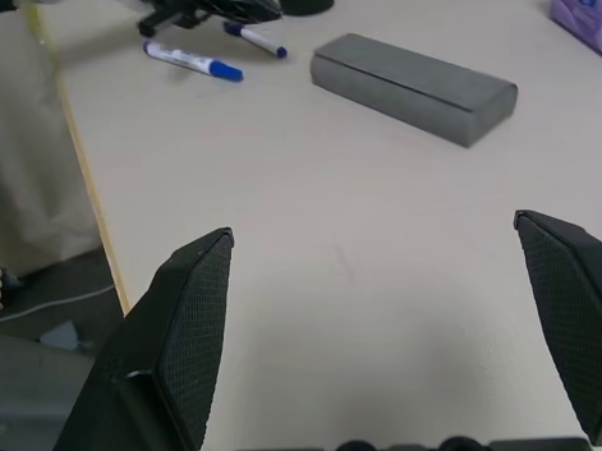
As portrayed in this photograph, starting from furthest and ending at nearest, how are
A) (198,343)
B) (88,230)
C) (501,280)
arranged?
(88,230)
(501,280)
(198,343)

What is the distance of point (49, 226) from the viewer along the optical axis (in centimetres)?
130.7

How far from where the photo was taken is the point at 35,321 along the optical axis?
1281 mm

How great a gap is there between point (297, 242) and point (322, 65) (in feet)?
0.588

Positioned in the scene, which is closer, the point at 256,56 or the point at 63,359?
the point at 63,359

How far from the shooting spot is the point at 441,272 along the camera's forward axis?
0.839 ft

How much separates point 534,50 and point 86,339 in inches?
45.26

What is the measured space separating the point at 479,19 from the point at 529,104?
163 millimetres

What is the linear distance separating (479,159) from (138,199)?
0.224 meters

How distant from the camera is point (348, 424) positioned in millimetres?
205

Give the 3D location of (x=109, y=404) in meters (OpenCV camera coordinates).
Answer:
(-0.029, 0.027, 0.078)

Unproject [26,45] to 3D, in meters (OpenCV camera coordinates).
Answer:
(-0.560, -0.369, 1.051)

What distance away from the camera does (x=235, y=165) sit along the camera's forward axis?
349 millimetres

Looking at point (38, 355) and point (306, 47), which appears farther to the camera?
point (306, 47)

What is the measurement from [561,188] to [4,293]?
140.2cm

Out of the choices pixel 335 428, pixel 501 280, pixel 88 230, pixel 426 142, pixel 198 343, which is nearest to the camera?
pixel 198 343

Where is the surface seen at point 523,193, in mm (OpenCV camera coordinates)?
(133, -19, 291)

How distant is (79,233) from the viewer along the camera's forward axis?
4.438ft

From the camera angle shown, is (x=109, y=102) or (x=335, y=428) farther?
(x=109, y=102)

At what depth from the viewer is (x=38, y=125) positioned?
1.156m

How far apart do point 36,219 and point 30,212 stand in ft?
0.074

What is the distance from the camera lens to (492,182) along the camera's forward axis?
30.2 centimetres

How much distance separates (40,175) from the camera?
1.223 metres
